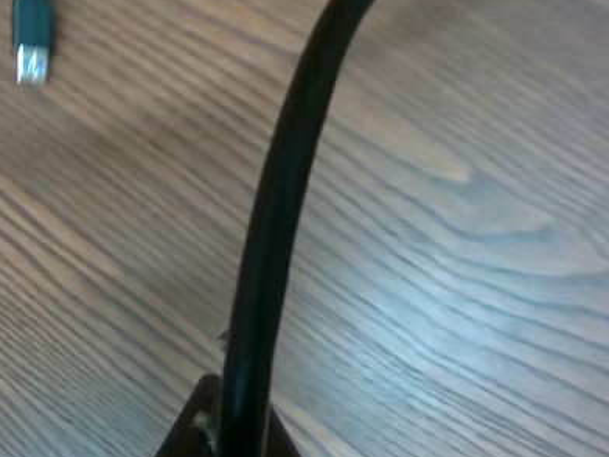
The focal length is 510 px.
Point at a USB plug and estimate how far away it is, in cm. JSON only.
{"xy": [30, 3], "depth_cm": 22.2}
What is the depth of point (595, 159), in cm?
20.6
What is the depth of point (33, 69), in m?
0.223
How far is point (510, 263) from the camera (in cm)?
20.6
